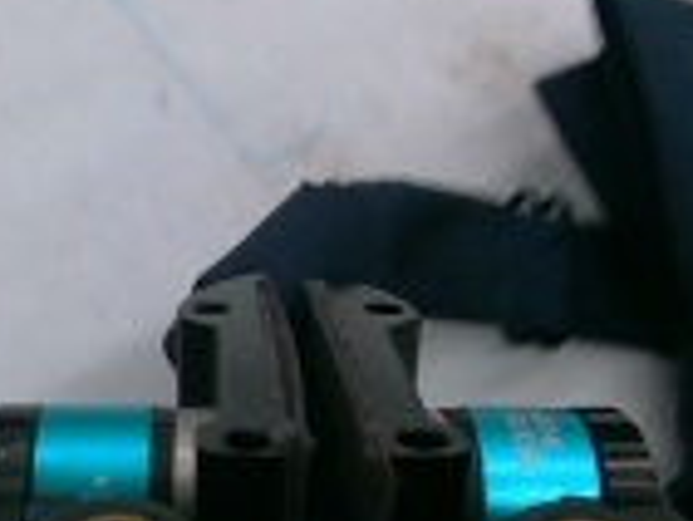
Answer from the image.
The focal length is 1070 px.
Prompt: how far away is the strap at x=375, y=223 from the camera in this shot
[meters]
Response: 0.164 m or so.

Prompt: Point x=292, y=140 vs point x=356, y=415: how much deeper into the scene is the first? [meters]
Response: Estimated 0.090 m.

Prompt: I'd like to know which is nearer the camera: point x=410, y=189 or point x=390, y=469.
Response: The nearer one is point x=390, y=469.

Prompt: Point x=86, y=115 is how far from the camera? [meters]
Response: Maybe 0.175 m.

